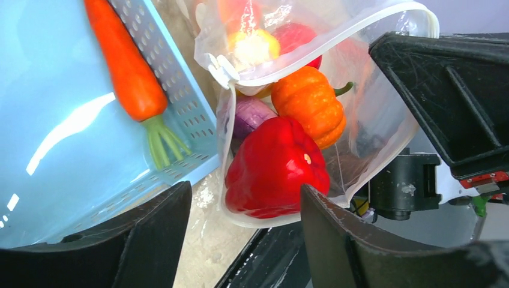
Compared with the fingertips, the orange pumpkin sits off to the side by 0.052 metres right.
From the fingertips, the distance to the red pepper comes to 0.039 metres.
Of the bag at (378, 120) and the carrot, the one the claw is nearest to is the bag.
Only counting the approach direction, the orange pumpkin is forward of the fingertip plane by 0.095 metres.
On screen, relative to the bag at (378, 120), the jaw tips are lower.
